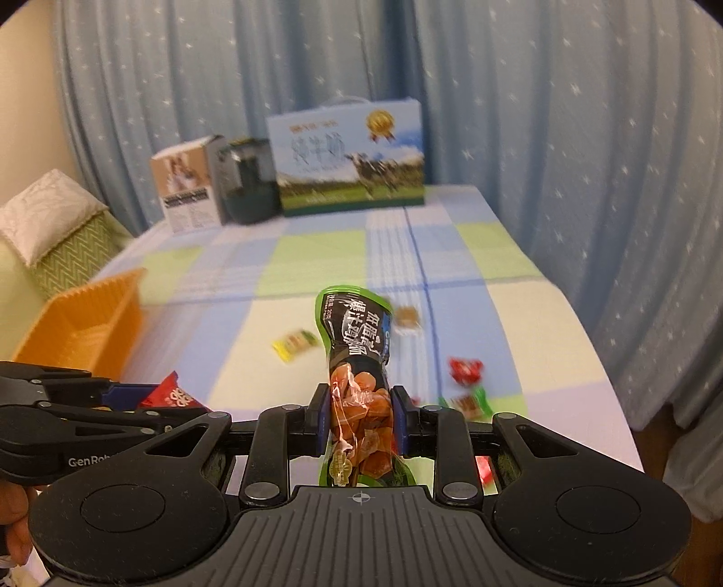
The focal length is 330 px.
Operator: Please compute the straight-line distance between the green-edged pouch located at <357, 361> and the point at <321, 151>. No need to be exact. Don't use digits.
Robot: fifty-two centimetres
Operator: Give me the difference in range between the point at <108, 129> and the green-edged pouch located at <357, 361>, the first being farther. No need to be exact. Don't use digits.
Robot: eighty-five centimetres
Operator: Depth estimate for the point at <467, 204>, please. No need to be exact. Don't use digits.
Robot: sixty-one centimetres
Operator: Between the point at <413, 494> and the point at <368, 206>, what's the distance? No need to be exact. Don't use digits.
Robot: sixty-one centimetres
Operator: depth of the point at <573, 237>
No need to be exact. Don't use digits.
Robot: seventy-one centimetres
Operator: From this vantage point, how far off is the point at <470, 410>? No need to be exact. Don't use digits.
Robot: twenty-five centimetres
